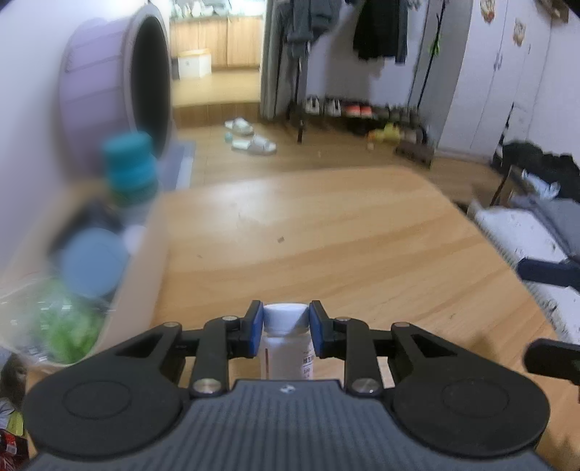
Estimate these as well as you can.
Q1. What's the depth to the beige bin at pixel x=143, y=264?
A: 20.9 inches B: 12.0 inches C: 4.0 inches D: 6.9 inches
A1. D

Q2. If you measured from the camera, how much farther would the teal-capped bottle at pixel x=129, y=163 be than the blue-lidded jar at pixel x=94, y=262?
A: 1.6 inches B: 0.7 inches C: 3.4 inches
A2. A

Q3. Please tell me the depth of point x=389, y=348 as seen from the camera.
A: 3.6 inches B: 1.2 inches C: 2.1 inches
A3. A

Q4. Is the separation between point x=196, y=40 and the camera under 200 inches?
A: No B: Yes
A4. B

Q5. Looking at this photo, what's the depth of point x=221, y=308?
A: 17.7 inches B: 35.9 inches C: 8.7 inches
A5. C

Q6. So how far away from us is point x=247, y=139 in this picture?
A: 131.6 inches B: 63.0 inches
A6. B

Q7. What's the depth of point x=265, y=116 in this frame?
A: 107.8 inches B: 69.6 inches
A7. B

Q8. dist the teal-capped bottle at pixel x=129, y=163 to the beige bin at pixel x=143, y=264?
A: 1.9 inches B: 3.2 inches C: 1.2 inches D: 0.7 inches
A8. B

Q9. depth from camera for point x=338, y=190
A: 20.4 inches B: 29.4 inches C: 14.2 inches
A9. C

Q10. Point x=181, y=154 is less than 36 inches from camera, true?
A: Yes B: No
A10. B

